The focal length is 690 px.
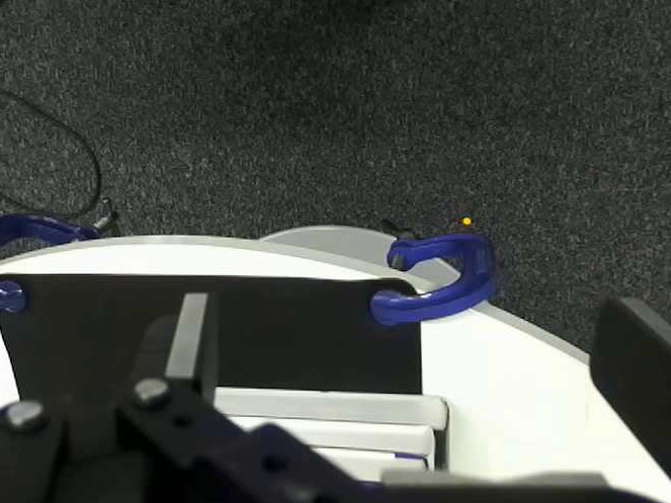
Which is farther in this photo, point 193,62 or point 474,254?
point 193,62

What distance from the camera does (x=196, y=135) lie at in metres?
1.304

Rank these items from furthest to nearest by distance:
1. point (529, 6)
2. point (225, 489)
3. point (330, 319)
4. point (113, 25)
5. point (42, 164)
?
point (42, 164), point (113, 25), point (529, 6), point (330, 319), point (225, 489)

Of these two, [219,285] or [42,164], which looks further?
[42,164]

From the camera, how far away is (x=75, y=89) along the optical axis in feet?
4.286

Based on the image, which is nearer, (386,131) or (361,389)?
(361,389)

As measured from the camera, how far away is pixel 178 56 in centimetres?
125.3

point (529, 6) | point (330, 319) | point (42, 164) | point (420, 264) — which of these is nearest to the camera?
point (330, 319)

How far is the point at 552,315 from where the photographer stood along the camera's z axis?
52.68 inches

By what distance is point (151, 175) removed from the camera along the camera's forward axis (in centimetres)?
135.0

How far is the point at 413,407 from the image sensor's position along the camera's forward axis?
544 mm

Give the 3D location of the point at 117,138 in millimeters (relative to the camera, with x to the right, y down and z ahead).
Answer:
(-432, -225, 1331)

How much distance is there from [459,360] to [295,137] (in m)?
0.807

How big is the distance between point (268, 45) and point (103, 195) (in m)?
0.465

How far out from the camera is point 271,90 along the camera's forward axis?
125.3 centimetres

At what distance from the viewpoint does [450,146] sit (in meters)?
1.249

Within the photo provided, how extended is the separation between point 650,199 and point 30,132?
3.836ft

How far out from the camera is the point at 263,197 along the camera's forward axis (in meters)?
1.333

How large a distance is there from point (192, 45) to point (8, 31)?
0.379m

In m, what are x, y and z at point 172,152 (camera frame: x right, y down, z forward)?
(-0.320, -0.195, 1.326)

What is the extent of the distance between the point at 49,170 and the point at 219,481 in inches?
56.12

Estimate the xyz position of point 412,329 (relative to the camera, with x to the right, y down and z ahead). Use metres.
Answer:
(0.058, 0.060, 0.543)

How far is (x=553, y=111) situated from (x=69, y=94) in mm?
897
